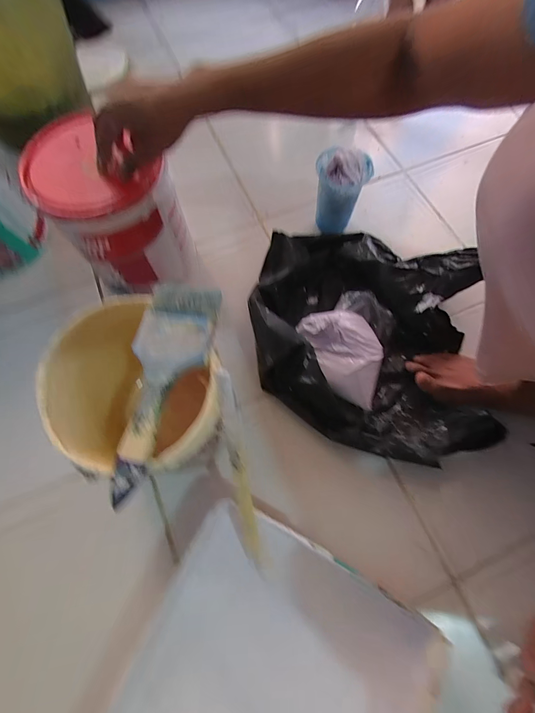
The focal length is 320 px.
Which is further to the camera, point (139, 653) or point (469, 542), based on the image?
point (469, 542)

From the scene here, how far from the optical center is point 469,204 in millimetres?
650

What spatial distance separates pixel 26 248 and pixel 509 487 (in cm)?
85.6

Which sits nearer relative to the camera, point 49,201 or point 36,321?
point 49,201

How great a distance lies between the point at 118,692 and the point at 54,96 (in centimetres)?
93.9

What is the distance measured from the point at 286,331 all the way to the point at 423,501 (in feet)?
1.005

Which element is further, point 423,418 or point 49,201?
point 423,418

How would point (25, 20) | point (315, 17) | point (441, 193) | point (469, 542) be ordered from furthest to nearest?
point (315, 17) > point (441, 193) > point (25, 20) > point (469, 542)

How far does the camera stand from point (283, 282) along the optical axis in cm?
50.8

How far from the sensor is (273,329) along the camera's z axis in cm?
44.5

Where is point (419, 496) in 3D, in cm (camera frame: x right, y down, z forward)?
(21.5, 19.7, 45.1)

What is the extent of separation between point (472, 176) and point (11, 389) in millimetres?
988

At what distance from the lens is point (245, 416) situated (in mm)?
484

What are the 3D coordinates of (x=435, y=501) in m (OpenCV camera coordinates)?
(0.234, 0.203, 0.447)

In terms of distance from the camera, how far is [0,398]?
557 millimetres

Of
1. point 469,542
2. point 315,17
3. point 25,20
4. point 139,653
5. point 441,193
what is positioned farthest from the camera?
point 315,17

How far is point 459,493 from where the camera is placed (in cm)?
44.9

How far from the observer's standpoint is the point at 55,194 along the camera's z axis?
0.380 meters

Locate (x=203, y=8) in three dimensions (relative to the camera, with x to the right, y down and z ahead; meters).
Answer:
(-0.165, -0.903, 0.830)

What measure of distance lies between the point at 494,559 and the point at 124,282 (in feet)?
2.141

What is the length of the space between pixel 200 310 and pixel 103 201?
205 mm

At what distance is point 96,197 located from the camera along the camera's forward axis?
382 millimetres

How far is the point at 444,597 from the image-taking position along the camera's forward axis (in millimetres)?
399
